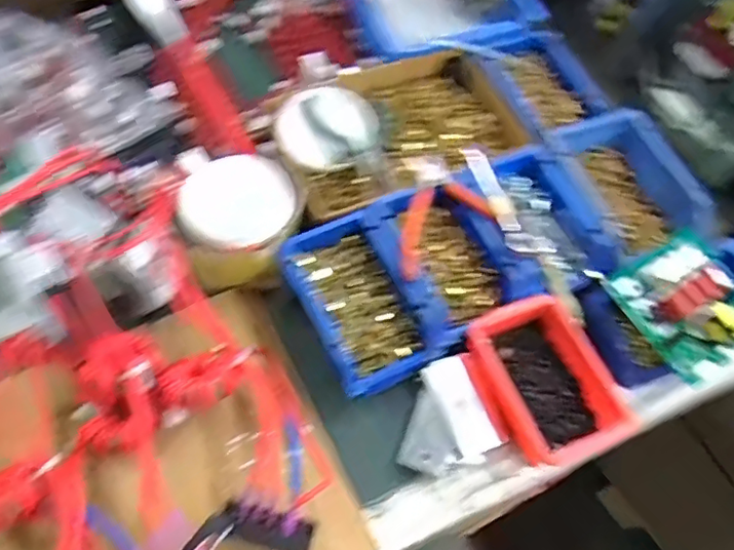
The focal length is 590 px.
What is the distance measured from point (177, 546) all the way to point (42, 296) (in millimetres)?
228

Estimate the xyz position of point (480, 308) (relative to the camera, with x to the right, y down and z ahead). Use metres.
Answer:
(0.116, 0.034, 0.606)

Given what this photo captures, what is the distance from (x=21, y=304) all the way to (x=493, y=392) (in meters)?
0.415

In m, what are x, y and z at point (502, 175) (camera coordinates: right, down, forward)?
(0.154, -0.112, 0.674)

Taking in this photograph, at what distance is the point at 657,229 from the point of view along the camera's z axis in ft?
2.193

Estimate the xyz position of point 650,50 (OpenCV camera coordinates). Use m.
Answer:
(0.382, -0.303, 0.802)

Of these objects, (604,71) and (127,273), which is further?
(604,71)

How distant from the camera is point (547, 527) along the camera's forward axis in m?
1.238

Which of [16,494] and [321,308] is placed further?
[321,308]

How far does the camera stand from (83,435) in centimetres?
50.2

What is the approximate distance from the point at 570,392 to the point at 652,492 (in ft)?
2.280

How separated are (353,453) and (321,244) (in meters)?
0.207

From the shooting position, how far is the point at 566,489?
128.1 centimetres

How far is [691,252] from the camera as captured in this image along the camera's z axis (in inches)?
22.06

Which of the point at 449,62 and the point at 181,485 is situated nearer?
the point at 181,485

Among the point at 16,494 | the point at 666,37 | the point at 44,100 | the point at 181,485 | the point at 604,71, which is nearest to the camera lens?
the point at 16,494

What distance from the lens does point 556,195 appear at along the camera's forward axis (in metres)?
0.638

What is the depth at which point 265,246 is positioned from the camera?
1.866ft

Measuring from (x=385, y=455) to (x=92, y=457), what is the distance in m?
0.257

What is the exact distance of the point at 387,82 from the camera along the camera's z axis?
0.732m

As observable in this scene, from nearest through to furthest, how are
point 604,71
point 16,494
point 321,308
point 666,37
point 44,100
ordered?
point 16,494 < point 321,308 < point 44,100 < point 666,37 < point 604,71

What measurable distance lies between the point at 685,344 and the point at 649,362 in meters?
0.039

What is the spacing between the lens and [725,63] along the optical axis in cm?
69.5
